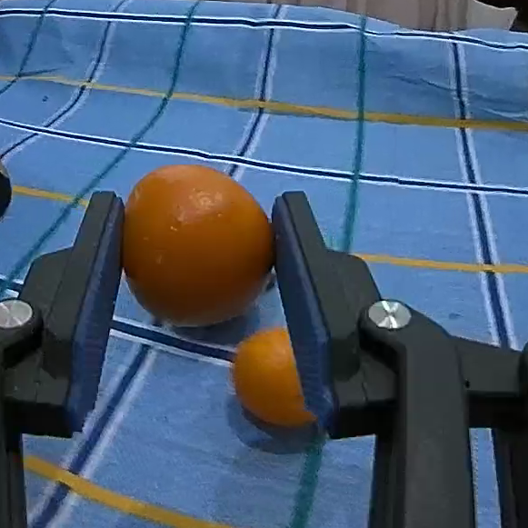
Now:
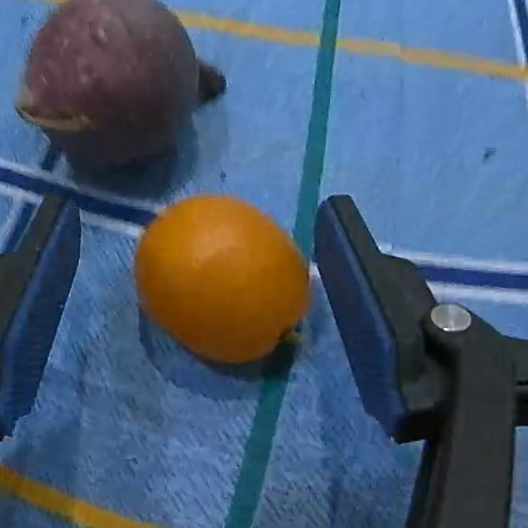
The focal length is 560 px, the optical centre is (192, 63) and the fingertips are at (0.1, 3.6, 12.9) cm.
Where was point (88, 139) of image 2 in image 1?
[175, 296]
